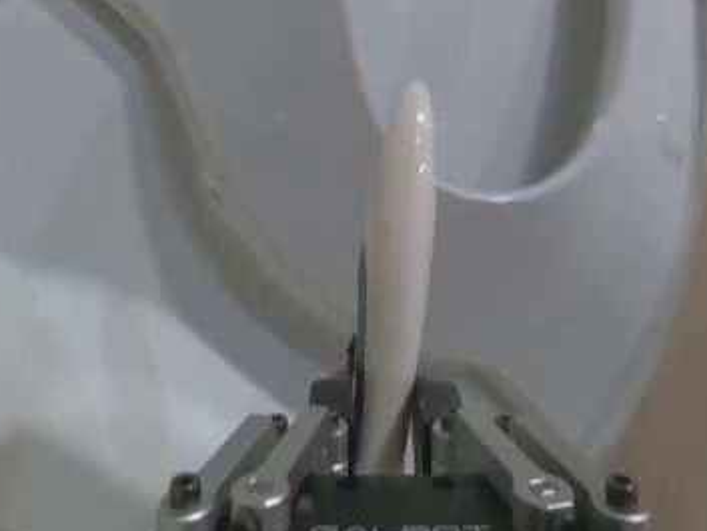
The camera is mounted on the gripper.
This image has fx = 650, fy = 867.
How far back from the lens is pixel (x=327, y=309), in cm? Approximately 34.3 cm
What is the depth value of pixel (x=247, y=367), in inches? Approximately 13.3 in
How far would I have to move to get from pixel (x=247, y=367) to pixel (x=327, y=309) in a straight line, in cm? Approximately 4.7 cm
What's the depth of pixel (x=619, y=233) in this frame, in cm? Approximately 37.3 cm
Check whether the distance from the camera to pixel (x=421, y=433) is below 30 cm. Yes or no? Yes
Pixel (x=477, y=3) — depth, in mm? Approximately 405 mm
